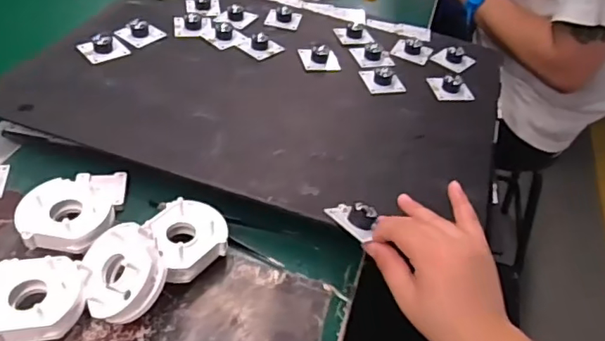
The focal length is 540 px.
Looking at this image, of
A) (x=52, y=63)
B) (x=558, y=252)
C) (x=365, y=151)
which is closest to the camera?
(x=365, y=151)

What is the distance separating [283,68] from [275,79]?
0.098 ft

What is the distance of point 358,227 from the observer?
1.404 feet

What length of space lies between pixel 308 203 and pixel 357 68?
0.234 m

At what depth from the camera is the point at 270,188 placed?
473 millimetres

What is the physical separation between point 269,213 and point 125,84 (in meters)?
0.210

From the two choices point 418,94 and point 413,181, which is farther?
point 418,94

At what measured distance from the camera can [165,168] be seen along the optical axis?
1.584ft

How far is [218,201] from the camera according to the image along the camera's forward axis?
488 millimetres

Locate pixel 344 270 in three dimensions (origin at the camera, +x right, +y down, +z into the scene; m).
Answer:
(0.035, 0.084, 0.458)

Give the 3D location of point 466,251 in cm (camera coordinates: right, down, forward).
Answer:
(11.7, 5.7, 38.7)

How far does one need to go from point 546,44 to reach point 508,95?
174 mm

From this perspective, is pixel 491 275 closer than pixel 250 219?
Yes

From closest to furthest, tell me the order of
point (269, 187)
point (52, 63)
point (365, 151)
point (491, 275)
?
point (491, 275) → point (269, 187) → point (365, 151) → point (52, 63)

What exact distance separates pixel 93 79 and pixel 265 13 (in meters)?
0.249

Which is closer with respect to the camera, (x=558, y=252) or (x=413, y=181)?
(x=413, y=181)

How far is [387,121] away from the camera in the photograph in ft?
1.832

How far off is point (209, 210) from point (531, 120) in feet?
2.406

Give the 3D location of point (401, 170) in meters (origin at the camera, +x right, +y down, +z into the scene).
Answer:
(0.090, 0.000, 0.498)

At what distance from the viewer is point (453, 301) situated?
1.228 feet

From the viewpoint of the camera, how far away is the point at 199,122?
0.533 meters

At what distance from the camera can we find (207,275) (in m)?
0.441

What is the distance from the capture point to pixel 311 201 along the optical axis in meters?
0.462
